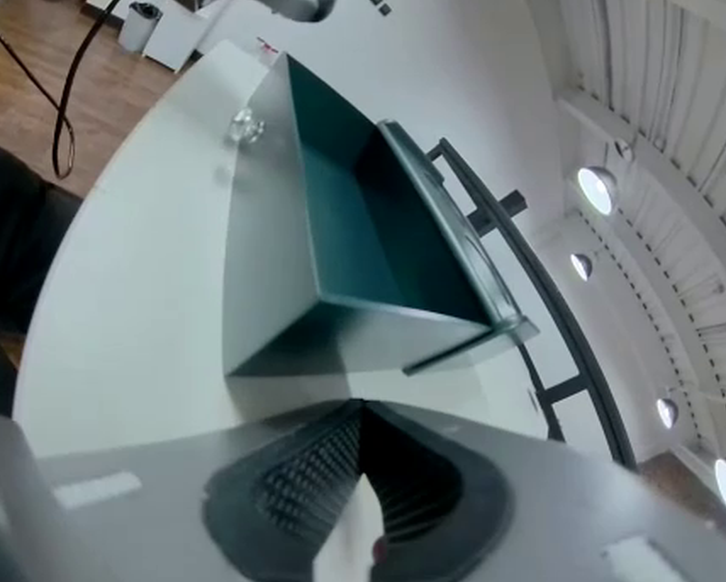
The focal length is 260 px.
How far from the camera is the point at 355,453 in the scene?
0.100 meters

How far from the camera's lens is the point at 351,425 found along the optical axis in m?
0.098

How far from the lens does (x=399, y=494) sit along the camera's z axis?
80 millimetres

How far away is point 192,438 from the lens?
0.065 metres

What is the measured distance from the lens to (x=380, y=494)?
0.093 m
